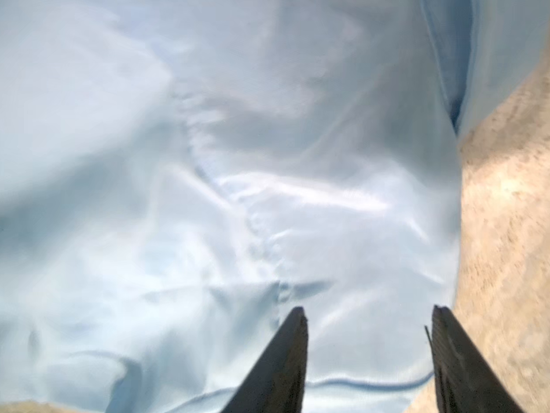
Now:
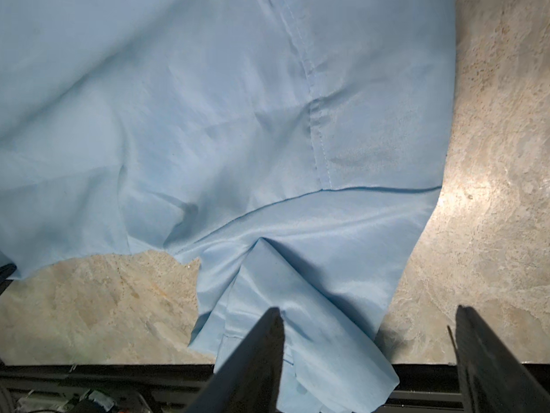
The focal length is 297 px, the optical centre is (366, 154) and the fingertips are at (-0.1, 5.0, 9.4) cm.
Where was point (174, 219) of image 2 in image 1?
[113, 375]
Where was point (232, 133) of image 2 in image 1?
[179, 300]
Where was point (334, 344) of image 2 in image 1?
out of view
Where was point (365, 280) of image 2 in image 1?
out of view
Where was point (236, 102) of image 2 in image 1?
[182, 272]
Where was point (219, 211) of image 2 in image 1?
[168, 390]
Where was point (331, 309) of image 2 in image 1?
out of view
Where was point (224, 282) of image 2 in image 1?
out of view
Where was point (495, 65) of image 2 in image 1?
[498, 268]
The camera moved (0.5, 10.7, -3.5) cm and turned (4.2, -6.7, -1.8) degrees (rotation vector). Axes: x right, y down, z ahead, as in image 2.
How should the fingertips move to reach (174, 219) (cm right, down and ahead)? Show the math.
Match in image 1: (113, 375)
Lens distortion: small
Without the rotation = (113, 375) rotated by (-4.2, 6.7, 1.8) degrees = (149, 381)
Shift in y = 381 - 219 = 162 px
Pixels from centre = 381 - 154 = 227 px
Depth = (focal length × move down - pixels from centre × move ahead) / shift = (297 × 10.7 - 227 × (-3.5)) / 162 = (3177.9 - (-794.5)) / 162 = 3972.4 / 162 = 24.5 cm
Right of the camera ≈ -16.0 cm
Down from the camera ≈ 5.1 cm
From the fingertips = (right, down, depth) - fingertips = (-16.0, 5.1, 24.5) - (-0.1, 5.0, 9.4) = (-15.9, 0.1, 15.1) cm
Between the fingers? no
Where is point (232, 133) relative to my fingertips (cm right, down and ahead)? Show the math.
Match in image 1: (179, 300)
Lens distortion: small
Without the rotation = (179, 300) rotated by (-4.2, 6.7, 1.8) degrees = (214, 312)
Shift in y = 312 - 133 = 179 px
Pixels from centre = 312 - 154 = 158 px
Depth = (focal length × move down - pixels from centre × move ahead) / shift = (297 × 10.7 - 158 × (-3.5)) / 179 = (3177.9 - (-553)) / 179 = 3730.9 / 179 = 20.8 cm
Right of the camera ≈ -9.5 cm
Down from the camera ≈ -1.3 cm
From the fingertips = (right, down, depth) - fingertips = (-9.5, -1.3, 20.8) - (-0.1, 5.0, 9.4) = (-9.4, -6.3, 11.4) cm
Between the fingers? no
